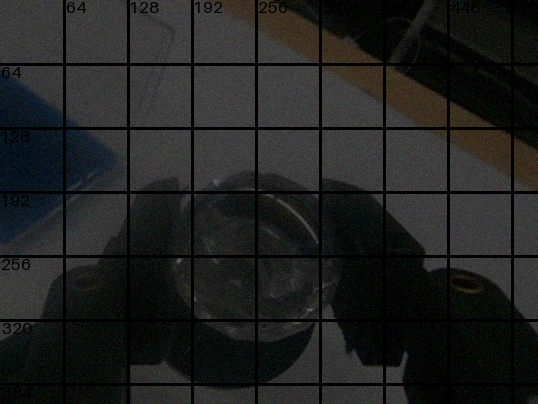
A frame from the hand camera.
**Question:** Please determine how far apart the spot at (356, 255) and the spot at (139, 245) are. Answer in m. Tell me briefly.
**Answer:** Close to 0.042 metres.

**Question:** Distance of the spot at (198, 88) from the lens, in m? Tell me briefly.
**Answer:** Depth: 0.335 metres.

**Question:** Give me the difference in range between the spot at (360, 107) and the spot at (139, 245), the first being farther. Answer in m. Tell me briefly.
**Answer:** It's 0.302 metres deeper.

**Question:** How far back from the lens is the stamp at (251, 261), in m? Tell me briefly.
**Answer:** Looks like 0.089 metres.

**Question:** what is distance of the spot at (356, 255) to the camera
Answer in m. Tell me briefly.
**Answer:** Maybe 0.085 metres.

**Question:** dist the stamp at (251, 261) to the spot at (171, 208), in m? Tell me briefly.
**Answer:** roughly 0.021 metres

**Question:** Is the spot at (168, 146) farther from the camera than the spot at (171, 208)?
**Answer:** Yes

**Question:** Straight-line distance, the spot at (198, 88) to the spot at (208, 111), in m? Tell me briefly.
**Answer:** Just about 0.028 metres.

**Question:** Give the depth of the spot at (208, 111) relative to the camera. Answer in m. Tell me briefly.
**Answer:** Roughly 0.321 metres from the viewpoint.

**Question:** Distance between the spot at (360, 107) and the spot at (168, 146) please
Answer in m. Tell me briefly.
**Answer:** Roughly 0.178 metres.

